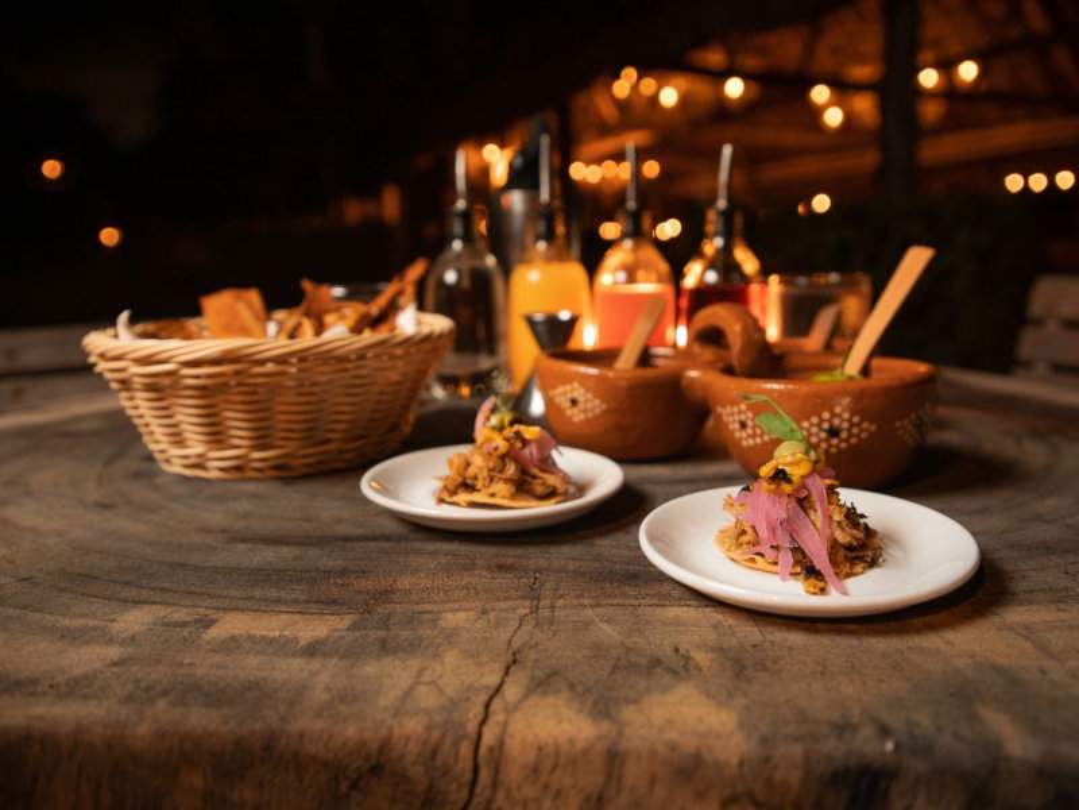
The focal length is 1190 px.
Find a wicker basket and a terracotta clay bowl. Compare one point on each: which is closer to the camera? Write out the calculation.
Wicker basket: at (271, 397), depth ≈ 72.6 cm
Terracotta clay bowl: at (818, 407), depth ≈ 65.7 cm
Comparison: 65.7 < 72.6
Closer: terracotta clay bowl
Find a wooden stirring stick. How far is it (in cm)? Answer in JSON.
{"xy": [888, 305], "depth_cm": 69.4}
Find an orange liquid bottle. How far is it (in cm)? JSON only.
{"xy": [545, 282], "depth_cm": 91.5}
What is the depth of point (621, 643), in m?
0.517
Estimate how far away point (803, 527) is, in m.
0.547
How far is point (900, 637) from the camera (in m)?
0.515
